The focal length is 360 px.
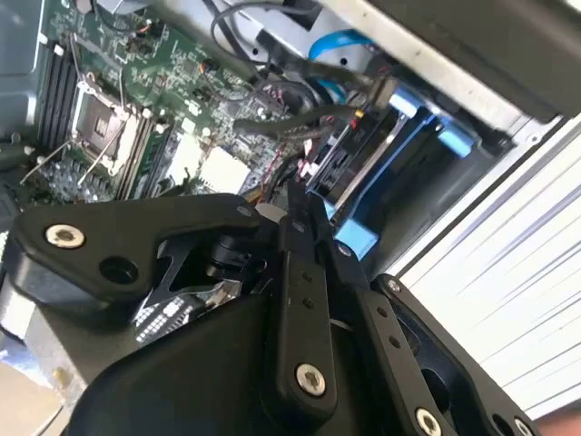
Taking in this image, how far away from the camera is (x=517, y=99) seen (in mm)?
148

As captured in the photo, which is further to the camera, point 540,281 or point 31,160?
point 31,160

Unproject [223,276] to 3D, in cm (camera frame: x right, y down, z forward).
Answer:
(-2.0, 1.8, 10.9)

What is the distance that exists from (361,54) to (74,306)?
0.691 ft

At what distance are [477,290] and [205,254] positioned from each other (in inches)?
14.04

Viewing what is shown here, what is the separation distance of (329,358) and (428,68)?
13.4 cm

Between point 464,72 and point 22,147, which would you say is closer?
point 464,72

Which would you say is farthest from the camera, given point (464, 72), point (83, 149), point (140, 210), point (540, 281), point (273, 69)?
point (83, 149)

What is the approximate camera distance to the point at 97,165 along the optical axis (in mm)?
434

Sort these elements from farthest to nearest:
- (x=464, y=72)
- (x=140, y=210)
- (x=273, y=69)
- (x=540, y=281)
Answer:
(x=540, y=281) > (x=273, y=69) > (x=464, y=72) > (x=140, y=210)

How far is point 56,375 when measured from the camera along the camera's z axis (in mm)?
65

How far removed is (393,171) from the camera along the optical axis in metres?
0.336

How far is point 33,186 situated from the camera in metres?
0.481

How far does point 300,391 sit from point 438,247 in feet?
1.137

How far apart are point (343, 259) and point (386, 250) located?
0.131m

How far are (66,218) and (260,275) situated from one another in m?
0.056

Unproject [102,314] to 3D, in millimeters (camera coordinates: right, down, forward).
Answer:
(-35, 19, 68)

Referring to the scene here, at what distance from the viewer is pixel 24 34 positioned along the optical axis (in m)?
0.371

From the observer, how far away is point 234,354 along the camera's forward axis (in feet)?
0.233

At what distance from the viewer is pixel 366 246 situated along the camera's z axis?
0.212 metres

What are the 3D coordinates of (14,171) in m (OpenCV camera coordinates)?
(-0.351, -0.058, 0.454)

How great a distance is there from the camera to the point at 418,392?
7.3 centimetres

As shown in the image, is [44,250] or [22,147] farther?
[22,147]
